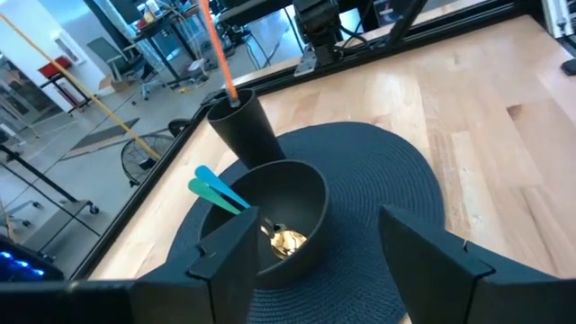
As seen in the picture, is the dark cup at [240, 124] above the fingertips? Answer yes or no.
Yes.
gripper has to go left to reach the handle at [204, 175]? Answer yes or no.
Yes.
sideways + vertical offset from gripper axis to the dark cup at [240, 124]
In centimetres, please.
Left by 8.0 cm, down by 3.0 cm.
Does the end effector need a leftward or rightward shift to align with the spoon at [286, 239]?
Left.
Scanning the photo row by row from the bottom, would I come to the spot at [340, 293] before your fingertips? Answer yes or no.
Yes.
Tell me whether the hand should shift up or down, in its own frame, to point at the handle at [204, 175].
Down.
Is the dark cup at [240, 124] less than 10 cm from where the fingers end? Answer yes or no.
No.
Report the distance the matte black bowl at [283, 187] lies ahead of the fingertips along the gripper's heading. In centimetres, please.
23.1 cm.
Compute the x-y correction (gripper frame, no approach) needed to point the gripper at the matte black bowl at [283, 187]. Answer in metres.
Left by 0.020 m, down by 0.093 m.
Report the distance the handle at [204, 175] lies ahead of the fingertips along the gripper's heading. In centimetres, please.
23.2 cm.
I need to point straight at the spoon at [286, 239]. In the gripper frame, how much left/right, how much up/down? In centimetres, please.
Left by 1.5 cm, down by 12.9 cm.
